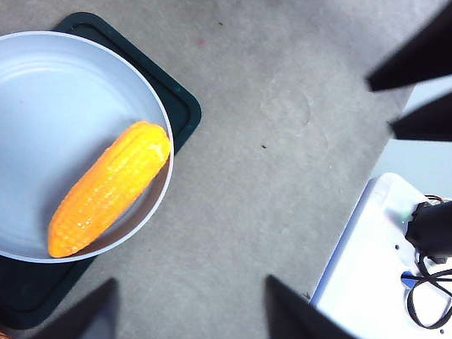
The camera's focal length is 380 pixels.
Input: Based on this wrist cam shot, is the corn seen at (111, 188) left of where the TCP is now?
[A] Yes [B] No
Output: [A] Yes
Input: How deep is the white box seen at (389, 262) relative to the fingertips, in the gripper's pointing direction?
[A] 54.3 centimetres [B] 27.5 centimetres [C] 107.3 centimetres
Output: [B] 27.5 centimetres
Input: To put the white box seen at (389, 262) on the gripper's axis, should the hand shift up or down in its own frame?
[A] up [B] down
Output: [B] down
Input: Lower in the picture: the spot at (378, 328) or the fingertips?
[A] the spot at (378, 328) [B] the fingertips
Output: [A] the spot at (378, 328)
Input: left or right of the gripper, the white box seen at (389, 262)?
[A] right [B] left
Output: [A] right
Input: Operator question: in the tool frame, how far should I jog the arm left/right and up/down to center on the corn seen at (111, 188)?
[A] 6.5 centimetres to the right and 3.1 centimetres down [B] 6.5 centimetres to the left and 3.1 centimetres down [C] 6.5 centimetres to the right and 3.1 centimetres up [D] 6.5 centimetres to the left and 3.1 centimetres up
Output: [B] 6.5 centimetres to the left and 3.1 centimetres down
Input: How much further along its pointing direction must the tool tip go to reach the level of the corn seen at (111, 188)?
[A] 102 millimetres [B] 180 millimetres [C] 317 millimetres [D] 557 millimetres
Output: [B] 180 millimetres
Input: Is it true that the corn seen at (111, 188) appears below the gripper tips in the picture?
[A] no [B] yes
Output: [A] no
